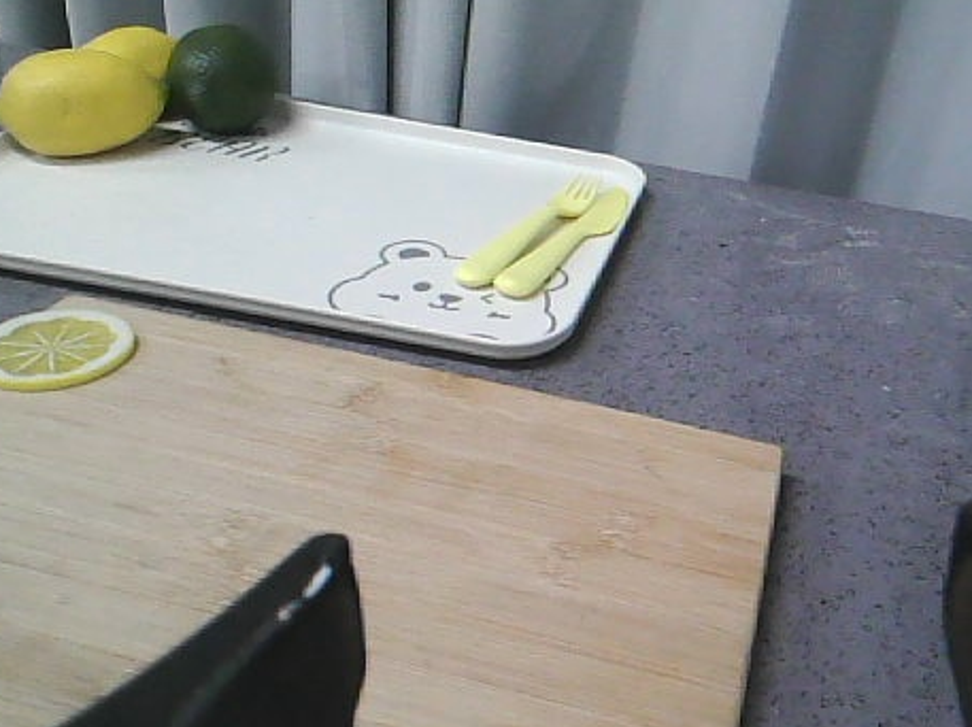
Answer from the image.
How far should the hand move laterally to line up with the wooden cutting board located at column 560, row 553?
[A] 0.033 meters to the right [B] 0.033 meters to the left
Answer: [B] 0.033 meters to the left
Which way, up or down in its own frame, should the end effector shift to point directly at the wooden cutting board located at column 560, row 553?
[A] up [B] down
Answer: [B] down
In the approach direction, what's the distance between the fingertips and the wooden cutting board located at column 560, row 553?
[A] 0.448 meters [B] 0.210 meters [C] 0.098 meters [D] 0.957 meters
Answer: [B] 0.210 meters
